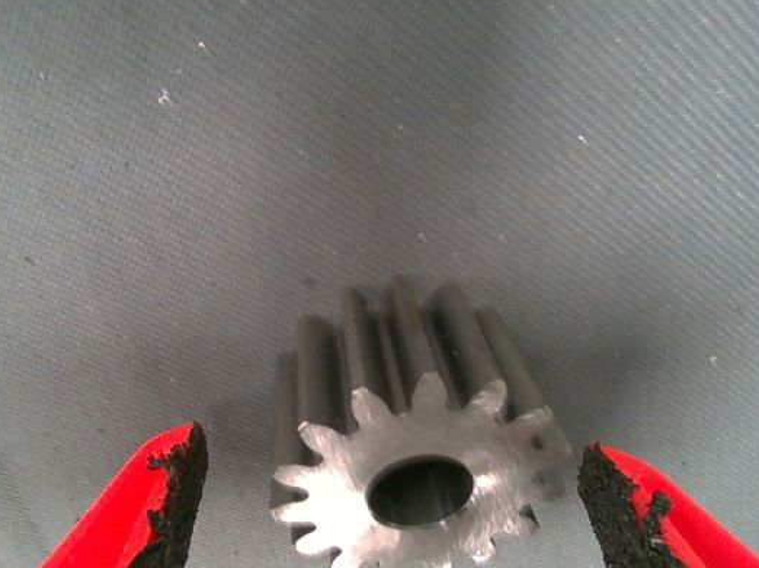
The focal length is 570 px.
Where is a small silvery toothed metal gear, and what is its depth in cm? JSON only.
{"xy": [422, 442], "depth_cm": 7.3}
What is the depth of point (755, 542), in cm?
13.4
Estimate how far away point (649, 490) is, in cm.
8.0
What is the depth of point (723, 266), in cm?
9.1
